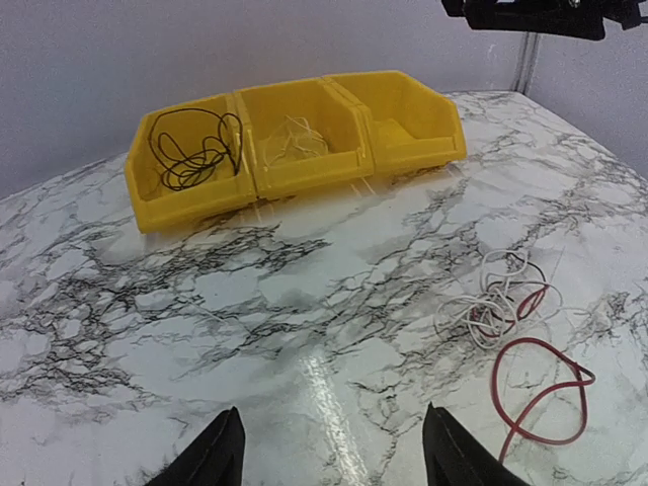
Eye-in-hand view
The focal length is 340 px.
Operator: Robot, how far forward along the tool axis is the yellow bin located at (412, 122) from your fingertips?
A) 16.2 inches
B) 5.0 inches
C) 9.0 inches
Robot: A
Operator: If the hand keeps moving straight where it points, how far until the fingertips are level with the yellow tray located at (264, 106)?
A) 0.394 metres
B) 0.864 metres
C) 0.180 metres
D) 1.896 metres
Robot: A
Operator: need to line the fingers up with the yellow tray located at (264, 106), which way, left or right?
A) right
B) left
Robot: B
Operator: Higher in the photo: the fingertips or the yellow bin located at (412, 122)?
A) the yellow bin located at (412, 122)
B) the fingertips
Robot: A
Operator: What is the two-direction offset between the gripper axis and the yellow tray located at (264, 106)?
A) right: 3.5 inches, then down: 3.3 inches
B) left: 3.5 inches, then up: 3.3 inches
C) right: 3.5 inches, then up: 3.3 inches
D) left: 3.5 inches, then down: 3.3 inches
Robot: B
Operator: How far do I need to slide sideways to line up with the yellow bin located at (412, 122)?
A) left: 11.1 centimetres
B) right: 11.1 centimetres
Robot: B
